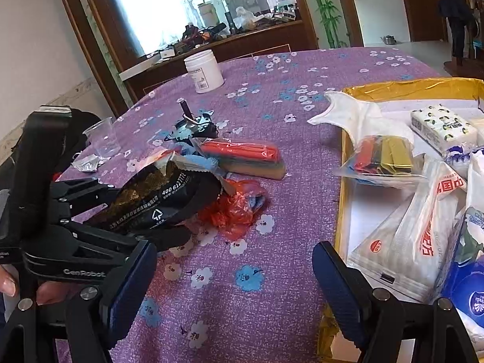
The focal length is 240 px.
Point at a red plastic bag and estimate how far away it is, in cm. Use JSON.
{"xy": [231, 214], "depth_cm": 21.4}
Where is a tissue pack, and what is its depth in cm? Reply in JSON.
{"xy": [434, 117], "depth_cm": 19.1}
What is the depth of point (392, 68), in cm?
41.1
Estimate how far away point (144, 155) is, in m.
0.415
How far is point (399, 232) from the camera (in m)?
0.121
